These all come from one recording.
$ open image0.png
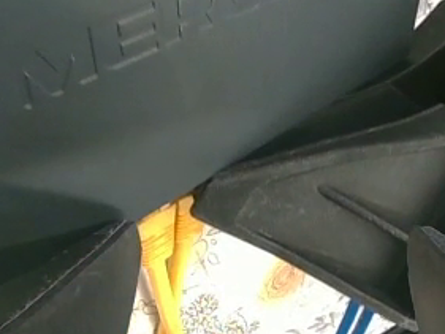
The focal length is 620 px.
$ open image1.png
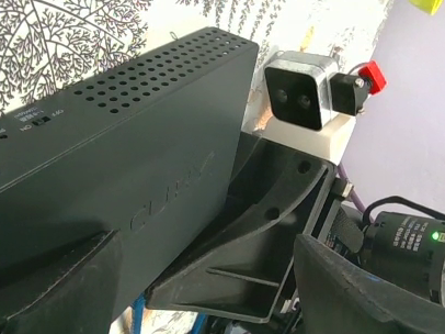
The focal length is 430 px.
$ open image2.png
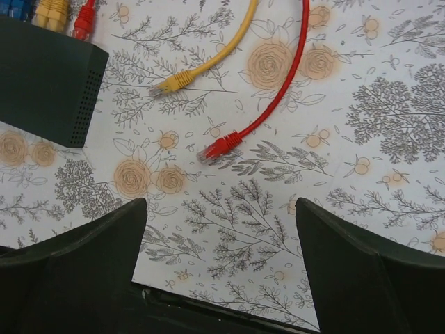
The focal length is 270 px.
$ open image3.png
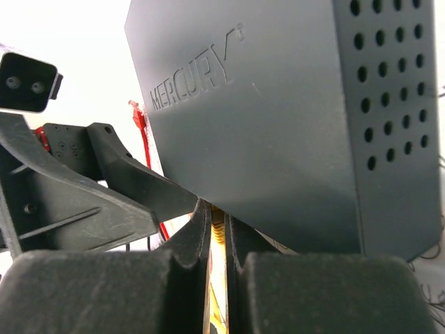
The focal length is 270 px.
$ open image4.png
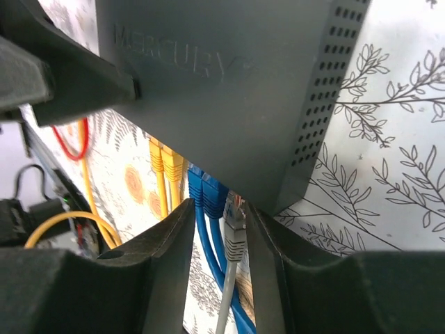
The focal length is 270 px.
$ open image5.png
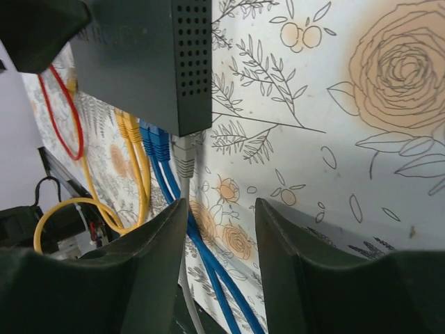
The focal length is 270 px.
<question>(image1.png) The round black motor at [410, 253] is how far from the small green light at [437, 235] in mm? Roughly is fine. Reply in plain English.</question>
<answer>~20 millimetres</answer>
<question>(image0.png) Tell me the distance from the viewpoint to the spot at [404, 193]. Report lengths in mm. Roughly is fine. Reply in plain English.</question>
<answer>Its depth is about 180 millimetres.</answer>
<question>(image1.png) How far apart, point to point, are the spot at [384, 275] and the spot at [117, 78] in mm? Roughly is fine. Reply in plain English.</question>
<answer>Somewhere around 229 millimetres.</answer>
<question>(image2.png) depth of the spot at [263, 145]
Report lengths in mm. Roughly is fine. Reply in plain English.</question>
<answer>Somewhere near 251 millimetres.</answer>
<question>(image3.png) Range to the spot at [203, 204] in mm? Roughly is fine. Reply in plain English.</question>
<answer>It's 130 millimetres away.</answer>
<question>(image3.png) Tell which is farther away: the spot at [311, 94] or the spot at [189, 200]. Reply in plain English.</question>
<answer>The more distant is the spot at [189, 200].</answer>
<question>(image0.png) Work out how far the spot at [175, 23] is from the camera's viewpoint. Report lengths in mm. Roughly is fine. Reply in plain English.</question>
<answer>About 130 millimetres.</answer>
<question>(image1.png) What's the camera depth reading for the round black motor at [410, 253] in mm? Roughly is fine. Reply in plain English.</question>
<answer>Estimated at 279 millimetres.</answer>
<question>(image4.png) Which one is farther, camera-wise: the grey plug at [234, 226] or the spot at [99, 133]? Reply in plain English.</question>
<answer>The more distant is the spot at [99, 133].</answer>
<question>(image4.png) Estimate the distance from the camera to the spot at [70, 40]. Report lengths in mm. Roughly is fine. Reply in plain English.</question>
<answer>159 millimetres from the camera.</answer>
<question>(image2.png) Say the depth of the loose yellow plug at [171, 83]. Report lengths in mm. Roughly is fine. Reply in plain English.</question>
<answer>250 millimetres, roughly.</answer>
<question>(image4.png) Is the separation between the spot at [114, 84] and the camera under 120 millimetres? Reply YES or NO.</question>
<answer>NO.</answer>
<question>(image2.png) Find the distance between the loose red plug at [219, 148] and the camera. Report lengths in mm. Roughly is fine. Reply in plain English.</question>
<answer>The depth is 245 millimetres.</answer>
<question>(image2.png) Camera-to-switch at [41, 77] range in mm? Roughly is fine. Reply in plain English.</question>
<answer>About 256 millimetres.</answer>
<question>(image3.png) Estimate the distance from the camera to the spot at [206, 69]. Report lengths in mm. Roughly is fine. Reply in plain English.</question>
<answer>Roughly 81 millimetres from the viewpoint.</answer>
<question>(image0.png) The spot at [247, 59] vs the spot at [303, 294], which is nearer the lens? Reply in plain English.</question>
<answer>The nearer one is the spot at [247, 59].</answer>
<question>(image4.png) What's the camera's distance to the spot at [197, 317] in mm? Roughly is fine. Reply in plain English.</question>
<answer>About 239 millimetres.</answer>
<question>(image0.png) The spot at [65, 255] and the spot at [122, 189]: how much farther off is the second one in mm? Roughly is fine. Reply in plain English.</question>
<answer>24 millimetres farther.</answer>
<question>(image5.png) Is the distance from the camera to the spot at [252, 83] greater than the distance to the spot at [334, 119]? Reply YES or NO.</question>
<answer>YES.</answer>
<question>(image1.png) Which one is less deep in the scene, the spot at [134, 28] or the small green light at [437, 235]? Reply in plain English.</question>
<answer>The spot at [134, 28] is in front.</answer>
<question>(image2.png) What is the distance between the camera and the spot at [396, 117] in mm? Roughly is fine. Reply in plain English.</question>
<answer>The camera is 229 millimetres from the spot at [396, 117].</answer>
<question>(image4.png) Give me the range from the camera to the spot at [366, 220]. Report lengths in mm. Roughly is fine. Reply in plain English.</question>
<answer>It's about 108 millimetres away.</answer>
